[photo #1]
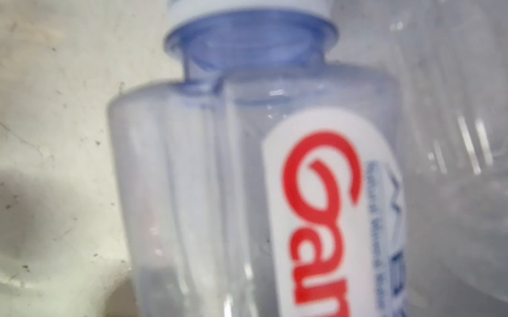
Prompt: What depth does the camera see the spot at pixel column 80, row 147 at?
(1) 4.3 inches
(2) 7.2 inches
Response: (1)

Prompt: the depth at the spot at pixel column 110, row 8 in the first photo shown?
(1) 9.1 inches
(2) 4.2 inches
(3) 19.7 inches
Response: (2)

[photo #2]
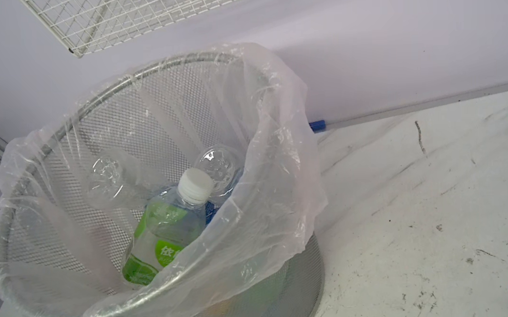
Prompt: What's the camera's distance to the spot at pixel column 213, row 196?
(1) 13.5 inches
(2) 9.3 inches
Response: (1)

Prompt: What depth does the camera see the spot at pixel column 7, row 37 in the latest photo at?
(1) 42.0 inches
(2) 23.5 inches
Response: (2)

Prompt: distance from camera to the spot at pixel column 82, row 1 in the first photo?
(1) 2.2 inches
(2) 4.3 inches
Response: (2)

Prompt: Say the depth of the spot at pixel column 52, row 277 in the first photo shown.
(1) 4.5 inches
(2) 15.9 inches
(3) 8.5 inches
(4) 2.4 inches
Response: (1)

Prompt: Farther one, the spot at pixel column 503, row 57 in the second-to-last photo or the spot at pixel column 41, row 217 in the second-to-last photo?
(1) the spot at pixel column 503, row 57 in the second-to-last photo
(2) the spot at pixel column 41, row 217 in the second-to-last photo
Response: (2)

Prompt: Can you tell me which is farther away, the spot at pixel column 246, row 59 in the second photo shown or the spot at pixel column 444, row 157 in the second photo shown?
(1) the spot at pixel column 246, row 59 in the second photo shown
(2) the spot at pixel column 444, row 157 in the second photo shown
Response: (2)

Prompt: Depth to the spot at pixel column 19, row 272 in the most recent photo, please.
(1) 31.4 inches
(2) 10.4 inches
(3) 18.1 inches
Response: (2)

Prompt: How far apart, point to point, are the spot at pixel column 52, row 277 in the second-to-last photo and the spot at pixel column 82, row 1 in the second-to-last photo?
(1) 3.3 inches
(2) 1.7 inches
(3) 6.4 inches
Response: (1)

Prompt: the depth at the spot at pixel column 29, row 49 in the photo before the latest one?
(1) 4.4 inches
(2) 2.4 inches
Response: (1)

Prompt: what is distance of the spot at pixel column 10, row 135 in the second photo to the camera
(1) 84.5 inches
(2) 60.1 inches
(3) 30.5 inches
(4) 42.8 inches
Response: (3)

